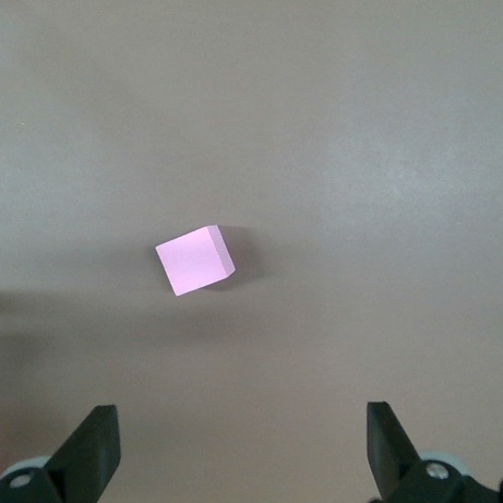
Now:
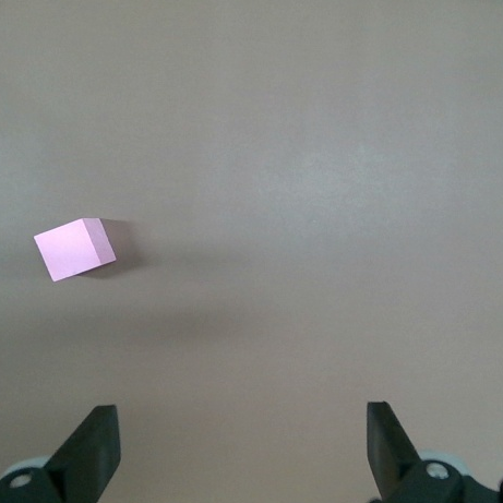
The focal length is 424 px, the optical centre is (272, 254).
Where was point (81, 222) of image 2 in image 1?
[200, 231]
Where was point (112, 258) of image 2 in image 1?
[232, 269]
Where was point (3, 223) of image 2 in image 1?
[117, 232]
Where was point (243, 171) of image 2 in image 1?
[375, 170]
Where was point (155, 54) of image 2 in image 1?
[277, 42]
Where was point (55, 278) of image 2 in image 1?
[178, 293]
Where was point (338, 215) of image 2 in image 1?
[486, 217]
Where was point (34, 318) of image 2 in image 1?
[148, 332]
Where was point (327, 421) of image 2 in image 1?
[469, 452]
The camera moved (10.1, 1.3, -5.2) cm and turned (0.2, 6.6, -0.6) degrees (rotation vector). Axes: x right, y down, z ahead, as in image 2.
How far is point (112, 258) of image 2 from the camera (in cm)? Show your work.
In image 1: (232, 269)
Lens distortion: small
Corrected for the turn = (232, 269) rotated by (-0.2, -6.6, 0.6) degrees = (182, 270)
Parallax in x = 182 - 112 = 70 px
Pixels from centre = 182 - 272 = -90 px
Depth = (focal length * move right - pixels from centre * move ahead) / parallax = (424 * 10.1 - (-90) * (-5.2)) / 70 = (4282.4 - 468) / 70 = 3814.4 / 70 = 54.5 cm
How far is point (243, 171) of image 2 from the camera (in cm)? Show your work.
In image 1: (375, 170)
Lens distortion: small
Corrected for the turn = (375, 170) rotated by (-0.2, -6.6, 0.6) degrees = (325, 174)
Parallax in x = 325 - 243 = 82 px
Pixels from centre = 325 - 272 = 53 px
Depth = (focal length * move right - pixels from centre * move ahead) / parallax = (424 * 10.1 - 53 * (-5.2)) / 82 = (4282.4 - (-275.6)) / 82 = 4558 / 82 = 55.6 cm
